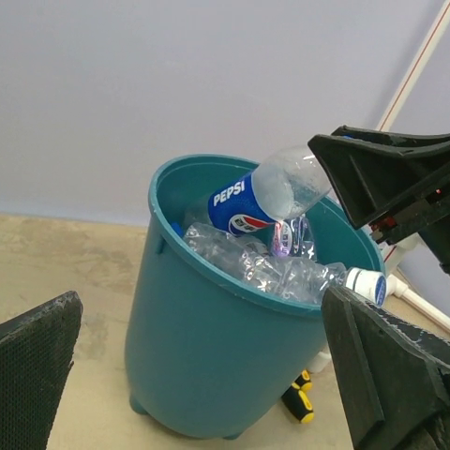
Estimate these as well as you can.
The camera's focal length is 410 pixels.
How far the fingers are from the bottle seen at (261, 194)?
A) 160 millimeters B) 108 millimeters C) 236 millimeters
C)
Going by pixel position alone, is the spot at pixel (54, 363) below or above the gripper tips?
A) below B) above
A)
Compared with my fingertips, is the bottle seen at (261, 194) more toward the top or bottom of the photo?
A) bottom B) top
B)
